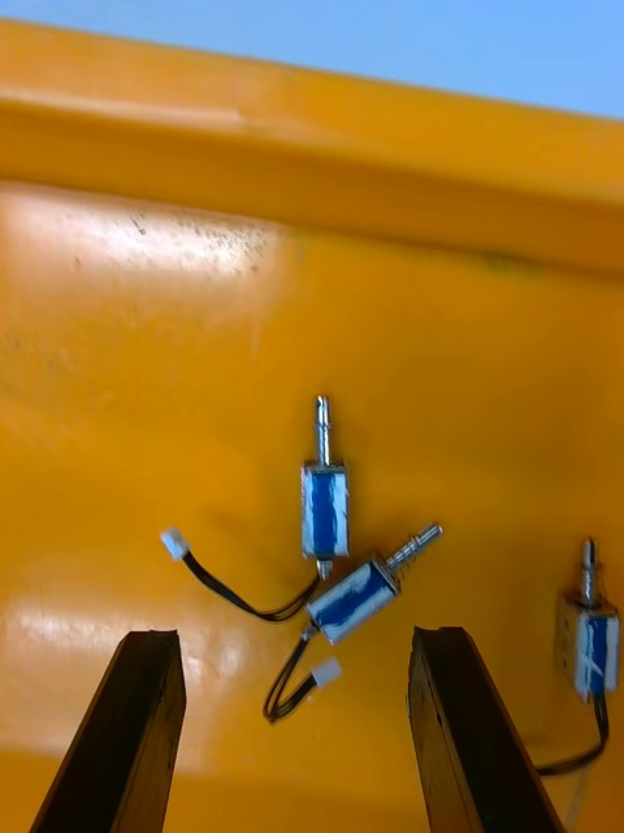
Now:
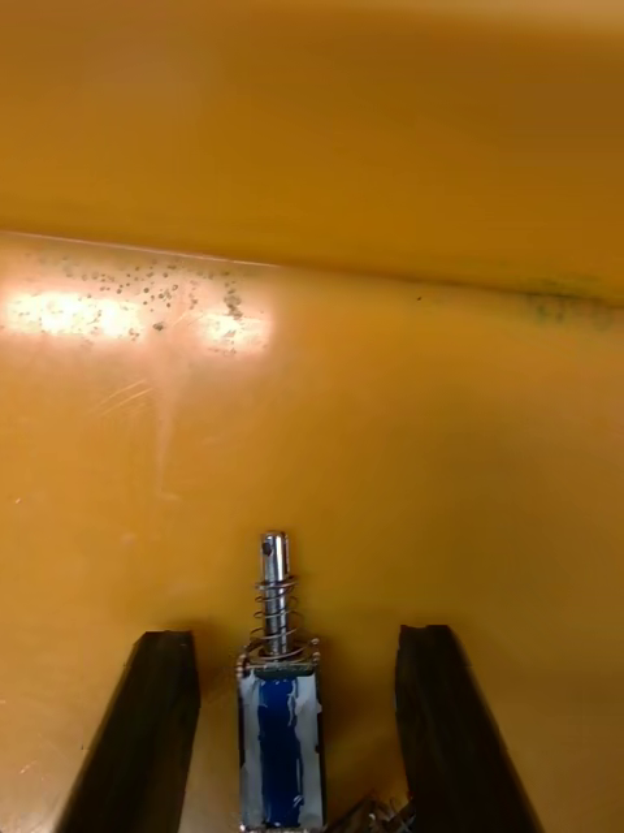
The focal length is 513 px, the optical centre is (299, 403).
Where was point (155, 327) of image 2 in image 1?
[251, 268]
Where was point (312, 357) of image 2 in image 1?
[349, 289]
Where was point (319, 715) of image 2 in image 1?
[347, 497]
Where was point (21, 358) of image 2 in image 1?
[167, 286]
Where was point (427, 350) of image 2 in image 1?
[420, 287]
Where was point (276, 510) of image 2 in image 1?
[323, 383]
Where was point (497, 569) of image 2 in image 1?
[455, 422]
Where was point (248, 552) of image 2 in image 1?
[306, 408]
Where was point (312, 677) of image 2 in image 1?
[343, 474]
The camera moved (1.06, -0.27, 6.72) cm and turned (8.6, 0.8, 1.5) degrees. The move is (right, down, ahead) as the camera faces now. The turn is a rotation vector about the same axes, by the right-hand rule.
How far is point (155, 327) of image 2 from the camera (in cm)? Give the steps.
In image 1: (251, 268)
Lens distortion: small
Without the rotation = (251, 268) rotated by (-8.6, -0.8, -1.5) degrees = (243, 349)
Disparity in x = 243 - 155 = 88 px
Pixels from centre = 243 - 299 = -56 px
Depth = (focal length · move right - pixels from centre · move ahead) / disparity = (513 · 1.06 - (-56) · 6.72) / 88 = (543.78 - (-376.32)) / 88 = 920.1 / 88 = 10.5 cm
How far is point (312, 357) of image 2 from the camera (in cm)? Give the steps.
In image 1: (349, 289)
Lens distortion: small
Without the rotation = (349, 289) rotated by (-8.6, -0.8, -1.5) degrees = (339, 367)
Disparity in x = 339 - 312 = 27 px
Pixels from centre = 339 - 299 = 40 px
Depth = (focal length · move right - pixels from centre · move ahead) / disparity = (513 · 1.06 - 40 · 6.72) / 27 = (543.78 - 268.8) / 27 = 274.98 / 27 = 10.2 cm
